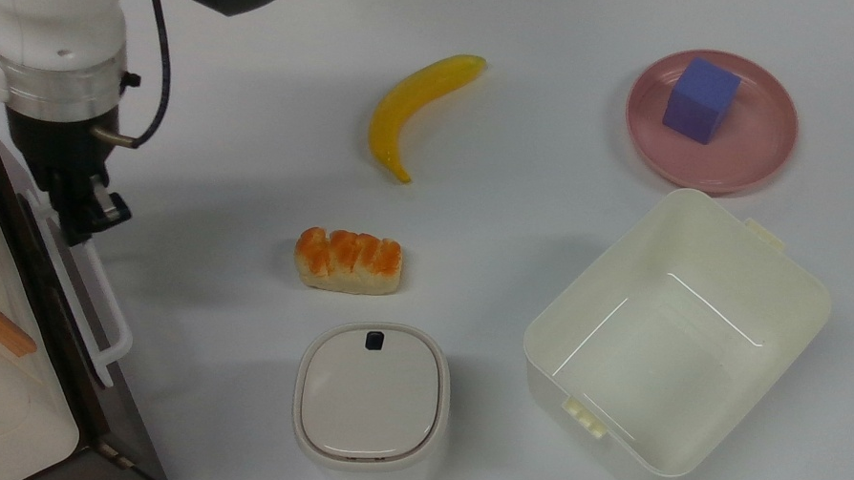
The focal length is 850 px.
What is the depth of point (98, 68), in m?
0.561
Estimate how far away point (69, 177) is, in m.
0.654
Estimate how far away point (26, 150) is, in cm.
61.2
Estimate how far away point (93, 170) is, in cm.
63.8
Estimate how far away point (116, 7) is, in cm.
54.6
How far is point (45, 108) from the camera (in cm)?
56.8
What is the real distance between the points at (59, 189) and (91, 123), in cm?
7.6
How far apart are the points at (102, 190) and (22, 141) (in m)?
0.066
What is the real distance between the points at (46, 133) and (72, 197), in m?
0.088
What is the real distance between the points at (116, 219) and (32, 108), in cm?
11.6
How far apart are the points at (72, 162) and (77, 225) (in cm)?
8.5
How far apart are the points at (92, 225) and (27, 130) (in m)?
0.096
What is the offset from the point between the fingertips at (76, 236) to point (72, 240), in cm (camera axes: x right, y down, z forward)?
0.1, 0.5, -1.1
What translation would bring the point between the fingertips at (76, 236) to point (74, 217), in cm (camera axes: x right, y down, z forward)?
2.0, -1.3, -4.4
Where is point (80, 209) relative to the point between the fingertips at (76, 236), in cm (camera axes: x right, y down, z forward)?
2.5, -1.9, -4.3
